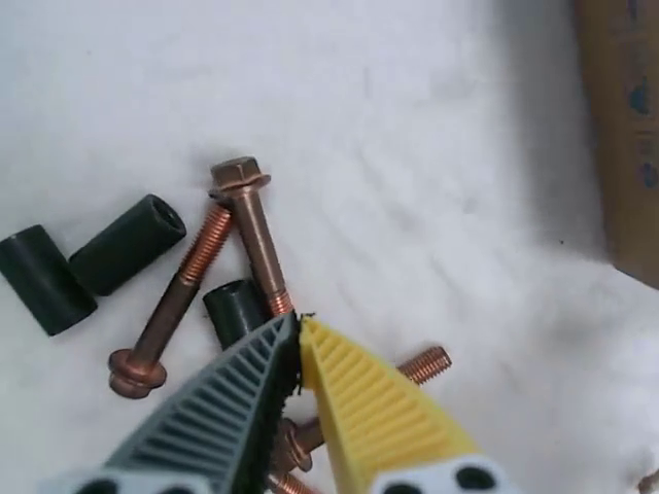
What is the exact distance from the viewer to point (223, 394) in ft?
0.326

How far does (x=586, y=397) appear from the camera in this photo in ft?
0.591

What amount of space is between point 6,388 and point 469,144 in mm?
194

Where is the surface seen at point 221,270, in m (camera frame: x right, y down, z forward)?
(-0.039, 0.007, 0.167)

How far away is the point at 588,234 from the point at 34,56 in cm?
19.6

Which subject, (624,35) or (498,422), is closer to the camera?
(624,35)

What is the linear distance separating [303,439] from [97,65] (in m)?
0.149

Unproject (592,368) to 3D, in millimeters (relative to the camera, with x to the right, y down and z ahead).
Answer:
(99, 45, 177)

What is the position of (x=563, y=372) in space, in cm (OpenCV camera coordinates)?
(8.9, 4.6, 17.7)

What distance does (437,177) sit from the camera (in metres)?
0.160

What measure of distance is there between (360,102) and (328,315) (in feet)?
0.249

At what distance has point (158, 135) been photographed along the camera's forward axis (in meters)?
0.156

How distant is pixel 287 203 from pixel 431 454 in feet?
0.327

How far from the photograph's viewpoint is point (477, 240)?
0.165 m

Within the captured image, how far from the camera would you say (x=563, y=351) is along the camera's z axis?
17.5 cm

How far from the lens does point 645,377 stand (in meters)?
0.178

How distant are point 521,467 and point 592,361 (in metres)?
0.052

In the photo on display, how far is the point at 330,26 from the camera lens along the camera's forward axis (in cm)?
14.9

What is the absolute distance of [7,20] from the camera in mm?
148
